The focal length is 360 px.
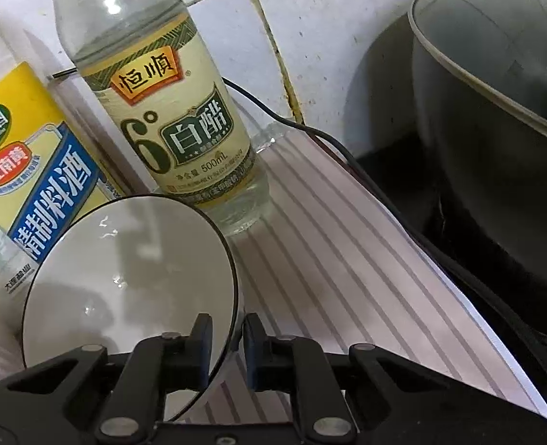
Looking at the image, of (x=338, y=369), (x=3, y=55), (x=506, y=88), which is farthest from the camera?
(x=506, y=88)

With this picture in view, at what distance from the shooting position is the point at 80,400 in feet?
0.199

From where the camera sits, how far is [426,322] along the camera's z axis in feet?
0.513

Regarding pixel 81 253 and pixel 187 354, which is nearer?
pixel 187 354

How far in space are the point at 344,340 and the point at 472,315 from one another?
65 mm

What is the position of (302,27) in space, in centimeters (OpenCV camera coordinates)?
(2.5, -13.7, 22.7)

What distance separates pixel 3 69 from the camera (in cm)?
11.7

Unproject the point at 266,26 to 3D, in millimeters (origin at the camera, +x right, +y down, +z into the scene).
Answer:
(-1, -132, 217)

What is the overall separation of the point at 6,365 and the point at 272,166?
0.218m

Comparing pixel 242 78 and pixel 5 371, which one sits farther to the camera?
pixel 242 78

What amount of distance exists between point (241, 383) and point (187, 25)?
0.571 feet

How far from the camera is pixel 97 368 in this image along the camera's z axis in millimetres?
73

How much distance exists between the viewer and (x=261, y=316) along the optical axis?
186 mm

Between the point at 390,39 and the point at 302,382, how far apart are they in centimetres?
27.9

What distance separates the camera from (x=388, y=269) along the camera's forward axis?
18.0cm

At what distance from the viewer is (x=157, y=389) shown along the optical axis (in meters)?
0.067

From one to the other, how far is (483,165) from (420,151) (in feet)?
0.572

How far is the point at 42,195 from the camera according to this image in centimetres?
15.3

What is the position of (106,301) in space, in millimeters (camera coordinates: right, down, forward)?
(-84, 40, 164)

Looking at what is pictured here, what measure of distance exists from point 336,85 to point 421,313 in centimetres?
18.6

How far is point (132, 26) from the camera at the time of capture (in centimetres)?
13.1

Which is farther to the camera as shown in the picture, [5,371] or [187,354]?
[5,371]

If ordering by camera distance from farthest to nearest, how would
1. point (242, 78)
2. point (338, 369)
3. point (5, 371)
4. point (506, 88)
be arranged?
point (242, 78) → point (506, 88) → point (5, 371) → point (338, 369)
